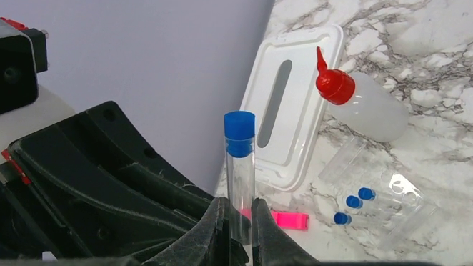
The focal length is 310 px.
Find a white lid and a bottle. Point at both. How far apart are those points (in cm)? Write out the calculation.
White lid: at (284, 71), depth ≈ 57.7 cm
Bottle: at (364, 106), depth ≈ 33.8 cm
Difference in the image plane ≈ 12.9 cm
Depth difference = 57.7 - 33.8 = 23.9 cm
Total distance = sqrt(difference in the image plane^2 + depth difference^2) = sqrt(12.9^2 + 23.9^2) = 27.2 cm
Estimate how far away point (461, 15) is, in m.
0.373
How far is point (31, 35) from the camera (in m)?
0.157
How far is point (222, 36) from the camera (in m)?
0.680
